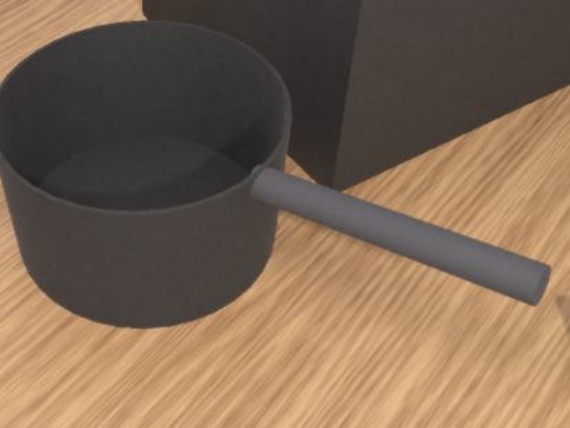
Q: For the pot near (173, 149) and point (3, 358), whose distance to the camera is larger?
A: the pot near (173, 149)
Q: Can you tell how far point (319, 171) is from the camera?
A: 0.659 metres
Q: How far away from the viewer does point (238, 178) sit?
A: 0.660 metres
Q: Point (82, 235) from the pot near (173, 149), distance?
A: 0.199 metres
